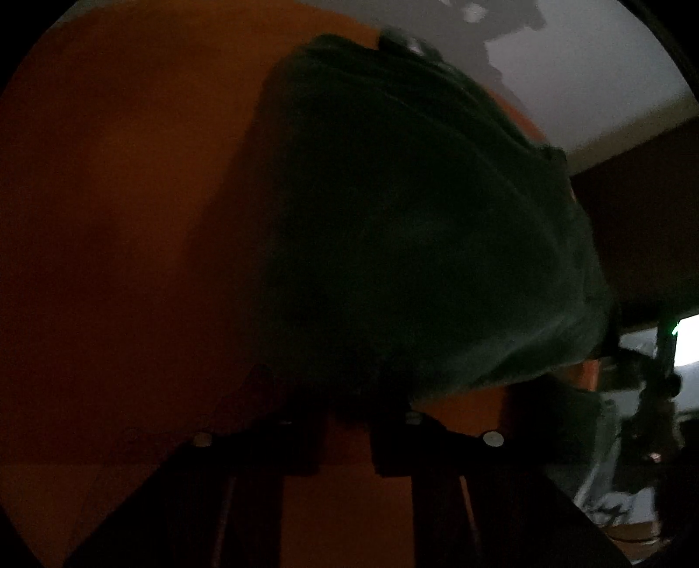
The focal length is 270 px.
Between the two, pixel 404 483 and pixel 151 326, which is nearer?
pixel 151 326

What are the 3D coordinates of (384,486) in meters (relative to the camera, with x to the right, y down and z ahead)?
(0.019, 0.098, 0.110)

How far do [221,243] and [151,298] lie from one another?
1.37 inches

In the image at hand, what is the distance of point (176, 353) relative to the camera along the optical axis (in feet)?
0.269

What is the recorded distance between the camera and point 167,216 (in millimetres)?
84

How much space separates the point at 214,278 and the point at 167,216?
3.2 centimetres

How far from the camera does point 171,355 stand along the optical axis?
3.18 inches

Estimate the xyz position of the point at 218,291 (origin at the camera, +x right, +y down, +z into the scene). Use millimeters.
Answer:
(-48, -1, 92)

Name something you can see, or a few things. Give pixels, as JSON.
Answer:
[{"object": "pale wall", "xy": [590, 74]}]

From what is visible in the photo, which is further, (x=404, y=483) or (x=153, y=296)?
(x=404, y=483)

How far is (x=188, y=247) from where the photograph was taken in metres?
0.088

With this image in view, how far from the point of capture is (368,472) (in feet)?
0.355

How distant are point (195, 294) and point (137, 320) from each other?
0.026 metres

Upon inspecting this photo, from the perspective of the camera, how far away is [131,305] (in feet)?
0.249

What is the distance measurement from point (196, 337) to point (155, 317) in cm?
1.8

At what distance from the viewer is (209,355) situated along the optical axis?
8.7 cm

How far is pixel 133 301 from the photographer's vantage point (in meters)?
0.076
